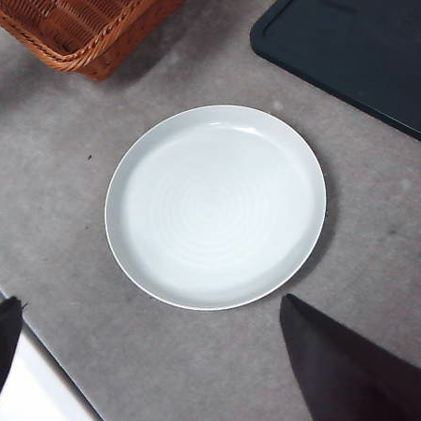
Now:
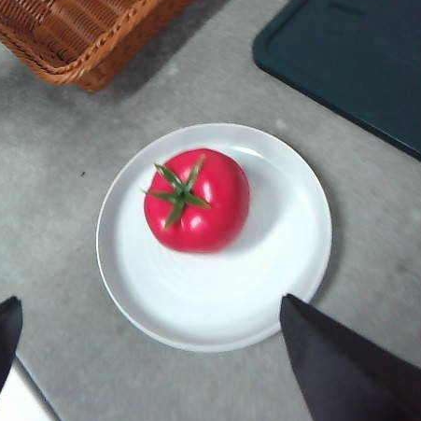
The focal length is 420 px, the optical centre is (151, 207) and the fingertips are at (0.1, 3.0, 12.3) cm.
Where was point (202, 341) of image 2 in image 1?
[206, 304]
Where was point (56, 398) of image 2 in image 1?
[69, 363]
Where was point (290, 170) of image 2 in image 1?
[288, 146]
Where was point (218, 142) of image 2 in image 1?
[218, 123]
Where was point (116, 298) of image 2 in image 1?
[125, 268]
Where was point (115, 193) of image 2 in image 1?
[121, 174]
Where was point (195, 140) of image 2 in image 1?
[196, 122]
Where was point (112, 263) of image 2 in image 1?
[120, 238]
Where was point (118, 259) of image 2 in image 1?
[125, 235]
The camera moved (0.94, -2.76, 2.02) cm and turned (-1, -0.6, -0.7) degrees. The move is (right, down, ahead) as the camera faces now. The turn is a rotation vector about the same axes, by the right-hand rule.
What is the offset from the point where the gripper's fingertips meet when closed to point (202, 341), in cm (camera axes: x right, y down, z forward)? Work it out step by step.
In image 1: (206, 304)
Lens distortion: small
Corrected for the turn = (206, 304) rotated by (1, 0.6, 0.7) degrees = (209, 297)
Disparity in y = 297 - 341 = -44 px
Pixels from centre = 297 - 207 = 90 px
Depth = (focal length * move down - pixels from centre * move ahead) / disparity = (420 * (-2.76) - 90 * 2.02) / (-44) = (-1159.2 - 181.8) / (-44) = -1341 / (-44) = 30.5 cm
Right of the camera = (x - centre x) * depth / focal length = (202 - 151) * 30.5 / 420 = 3.7 cm
Down from the camera = (y - centre y) * depth / focal length = (341 - 207) * 30.5 / 420 = 9.7 cm
From the fingertips = (right, down, depth) - fingertips = (3.7, 9.7, 30.5) - (0.1, 3.0, 12.3) = (3.6, 6.7, 18.2) cm
If I closed now, would that point be between the fingertips? no
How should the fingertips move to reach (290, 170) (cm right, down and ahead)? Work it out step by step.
In image 1: (288, 146)
Lens distortion: small
Corrected for the turn = (288, 146) rotated by (1, 0.6, 0.7) degrees = (294, 140)
Disparity in y = 140 - 170 = -30 px
Pixels from centre = 140 - 207 = -67 px
Depth = (focal length * move down - pixels from centre * move ahead) / disparity = (420 * (-2.76) - (-67) * 2.02) / (-30) = (-1159.2 - (-135.34)) / (-30) = -1023.86 / (-30) = 34.1 cm
Right of the camera = (x - centre x) * depth / focal length = (290 - 151) * 34.1 / 420 = 11.3 cm
Down from the camera = (y - centre y) * depth / focal length = (170 - 207) * 34.1 / 420 = -3.0 cm
From the fingertips = (right, down, depth) - fingertips = (11.3, -3.0, 34.1) - (0.1, 3.0, 12.3) = (11.2, -6.0, 21.8) cm
If I closed now, would that point be between the fingertips? no
